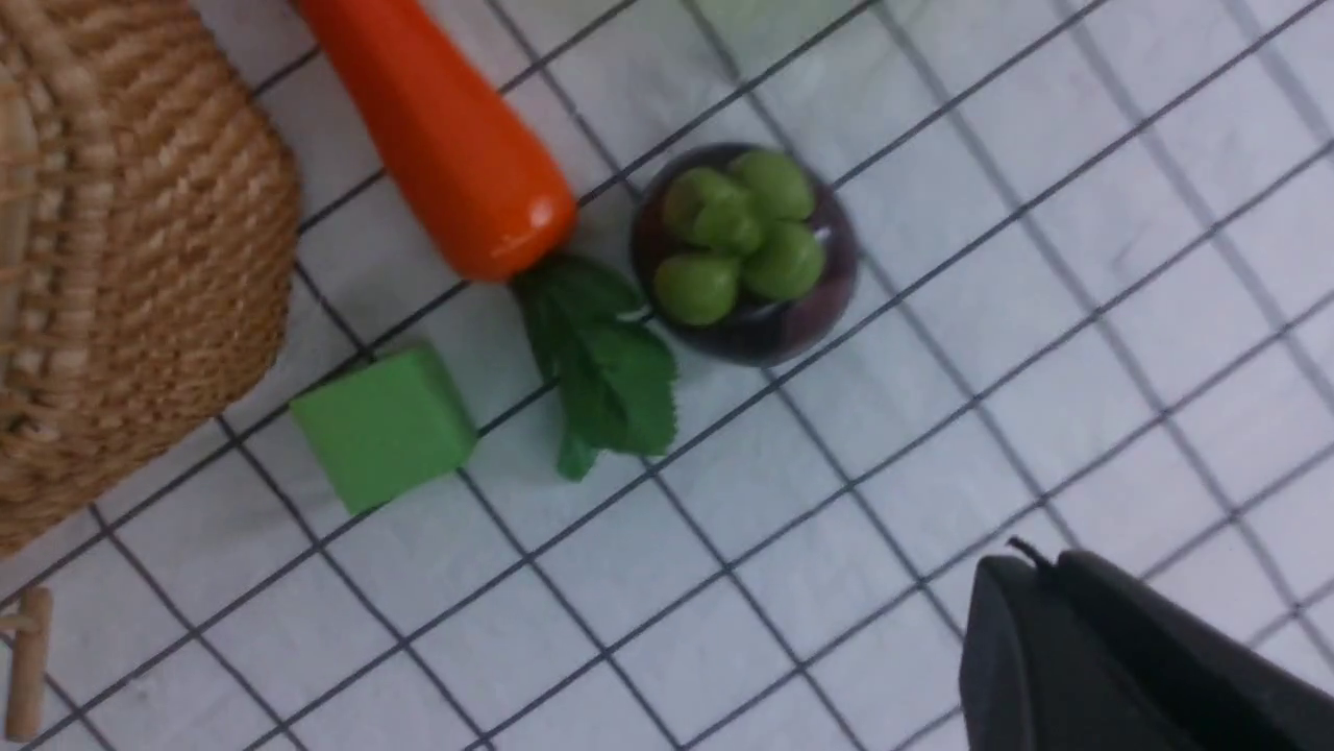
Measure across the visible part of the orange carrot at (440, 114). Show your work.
Real span ≈ 3.6 cm
Edge pixels: (381, 155), (488, 83)
Apparent span = √((488 − 381)² + (155 − 83)²) = 129 px
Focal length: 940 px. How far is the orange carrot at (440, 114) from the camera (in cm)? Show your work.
Distance from the camera = focal length × real span / apparent span = 940 × 3.6 / 129 = 26.2 cm
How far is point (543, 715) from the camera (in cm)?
29.9
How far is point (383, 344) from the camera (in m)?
0.287
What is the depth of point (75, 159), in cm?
16.8
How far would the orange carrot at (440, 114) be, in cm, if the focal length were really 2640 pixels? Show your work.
Distance from the camera = focal length × real span / apparent span = 2640 × 3.6 / 129 = 73.7 cm
